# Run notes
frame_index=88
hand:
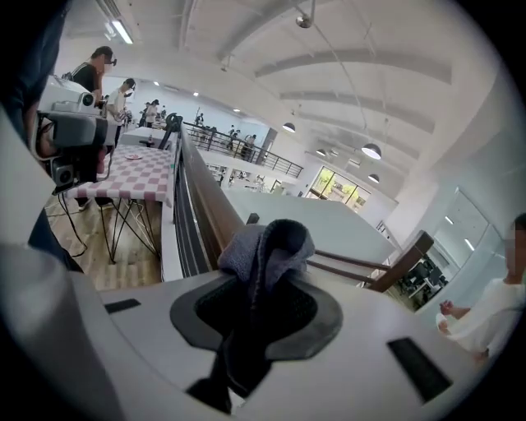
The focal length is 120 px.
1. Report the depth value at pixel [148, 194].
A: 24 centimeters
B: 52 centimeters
B
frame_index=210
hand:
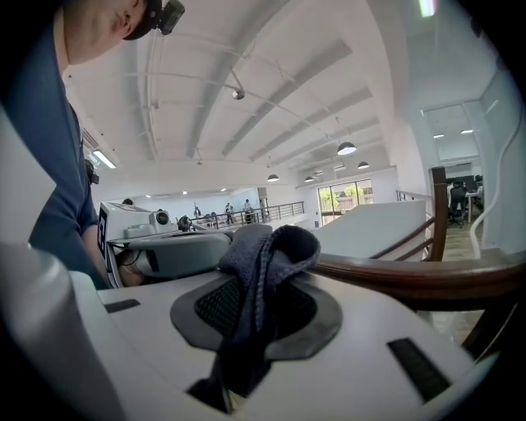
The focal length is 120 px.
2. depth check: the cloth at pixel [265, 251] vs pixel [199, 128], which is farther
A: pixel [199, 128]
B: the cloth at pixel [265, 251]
A
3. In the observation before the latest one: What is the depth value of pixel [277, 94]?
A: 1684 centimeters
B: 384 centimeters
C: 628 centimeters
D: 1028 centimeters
B
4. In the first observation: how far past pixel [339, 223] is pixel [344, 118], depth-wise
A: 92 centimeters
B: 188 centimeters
B
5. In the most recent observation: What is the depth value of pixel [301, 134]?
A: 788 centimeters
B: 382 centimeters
B
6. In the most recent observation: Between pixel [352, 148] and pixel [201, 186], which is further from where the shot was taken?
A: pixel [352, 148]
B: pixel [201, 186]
B
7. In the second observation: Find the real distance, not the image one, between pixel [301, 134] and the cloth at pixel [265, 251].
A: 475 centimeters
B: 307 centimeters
A
